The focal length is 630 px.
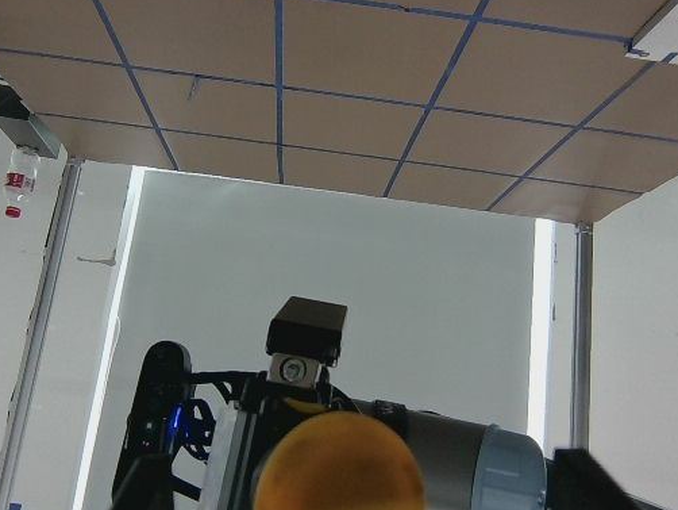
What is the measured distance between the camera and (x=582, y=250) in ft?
4.790

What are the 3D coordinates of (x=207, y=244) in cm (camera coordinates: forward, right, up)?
(251.3, -53.1, 4.4)

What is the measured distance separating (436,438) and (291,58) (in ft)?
2.074

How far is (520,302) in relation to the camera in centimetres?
252.6

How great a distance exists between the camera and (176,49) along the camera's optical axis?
35.17 inches

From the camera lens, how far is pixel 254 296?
248.5 cm

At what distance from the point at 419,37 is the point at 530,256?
6.212 feet

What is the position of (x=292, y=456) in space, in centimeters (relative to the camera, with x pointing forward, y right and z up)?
(15.4, -1.1, -4.9)

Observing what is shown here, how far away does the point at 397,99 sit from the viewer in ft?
3.221

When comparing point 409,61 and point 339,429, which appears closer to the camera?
point 339,429

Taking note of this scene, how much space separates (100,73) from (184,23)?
23.7cm

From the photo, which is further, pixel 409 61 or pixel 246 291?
pixel 246 291

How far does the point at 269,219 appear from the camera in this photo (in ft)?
8.326

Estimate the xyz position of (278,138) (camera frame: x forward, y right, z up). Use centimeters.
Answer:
(117.6, -11.3, 21.9)

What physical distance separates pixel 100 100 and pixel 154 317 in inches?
58.96

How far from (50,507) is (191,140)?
69.89 inches

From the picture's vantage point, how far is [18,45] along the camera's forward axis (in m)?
0.919

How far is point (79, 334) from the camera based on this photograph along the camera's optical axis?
2426 millimetres

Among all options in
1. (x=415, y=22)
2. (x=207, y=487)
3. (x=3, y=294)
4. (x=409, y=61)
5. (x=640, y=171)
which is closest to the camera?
(x=207, y=487)

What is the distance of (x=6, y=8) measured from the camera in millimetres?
823

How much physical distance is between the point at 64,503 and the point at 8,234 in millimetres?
1052

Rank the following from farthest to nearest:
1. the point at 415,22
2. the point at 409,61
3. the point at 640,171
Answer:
1. the point at 640,171
2. the point at 409,61
3. the point at 415,22

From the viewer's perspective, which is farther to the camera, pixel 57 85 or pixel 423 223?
pixel 423 223
